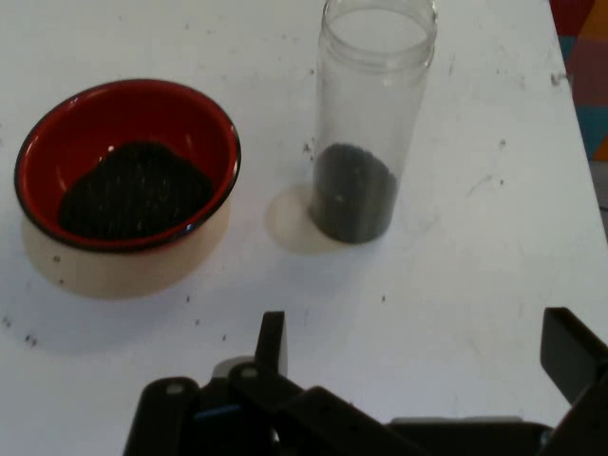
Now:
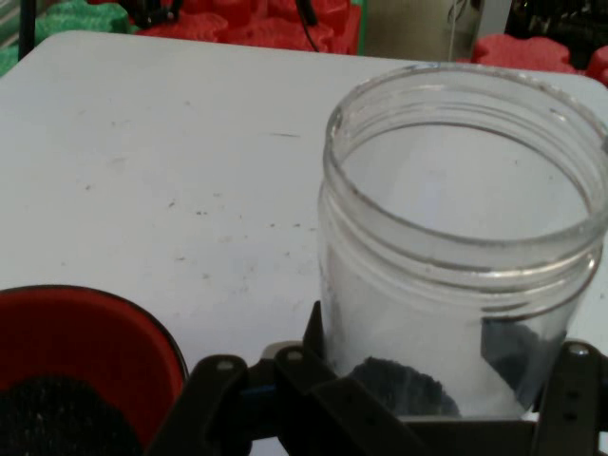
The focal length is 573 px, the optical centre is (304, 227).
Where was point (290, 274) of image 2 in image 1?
[283, 74]
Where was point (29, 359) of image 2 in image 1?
[124, 132]
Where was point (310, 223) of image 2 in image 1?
[293, 37]
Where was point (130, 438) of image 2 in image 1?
[198, 173]
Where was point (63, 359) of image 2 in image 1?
[145, 131]
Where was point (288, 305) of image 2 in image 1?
[284, 95]
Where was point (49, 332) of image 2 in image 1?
[136, 112]
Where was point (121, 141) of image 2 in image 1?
out of view
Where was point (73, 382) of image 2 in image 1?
[154, 145]
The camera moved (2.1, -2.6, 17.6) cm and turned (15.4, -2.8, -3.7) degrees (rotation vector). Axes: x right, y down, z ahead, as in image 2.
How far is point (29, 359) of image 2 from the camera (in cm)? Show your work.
Match in image 1: (124, 132)
Lens distortion: small
Without the rotation = (124, 132) rotated by (-15.4, 2.8, 3.7) degrees = (158, 277)
Disparity in x = 158 - 29 = 129 px
Pixels from centre = 158 - 304 = -146 px
Depth = (focal length × move right - pixels from centre × move ahead) / disparity = (573 × 2.1 - (-146) × 17.6) / 129 = (1203.3 - (-2569.6)) / 129 = 3772.9 / 129 = 29.2 cm
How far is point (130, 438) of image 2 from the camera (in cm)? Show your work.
Match in image 1: (198, 173)
Lens distortion: small
Without the rotation = (198, 173) rotated by (-15.4, 2.8, 3.7) degrees = (225, 322)
Disparity in y = 322 - 438 = -116 px
Pixels from centre = 322 - 227 = 95 px
Depth = (focal length × move down - pixels from centre × move ahead) / disparity = (573 × (-2.6) - 95 × 17.6) / (-116) = (-1489.8 - 1672) / (-116) = -3161.8 / (-116) = 27.3 cm
